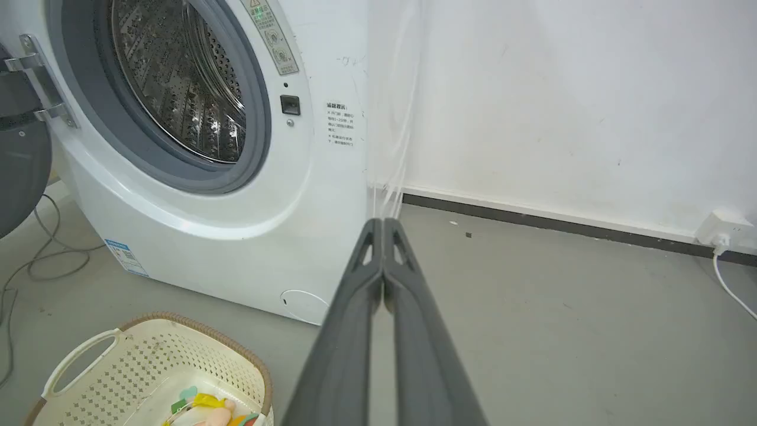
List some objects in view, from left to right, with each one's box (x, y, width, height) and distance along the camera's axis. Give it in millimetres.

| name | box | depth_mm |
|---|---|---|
| white washing machine | [0, 0, 423, 324] | 344 |
| white laundry basket | [25, 312, 249, 114] | 504 |

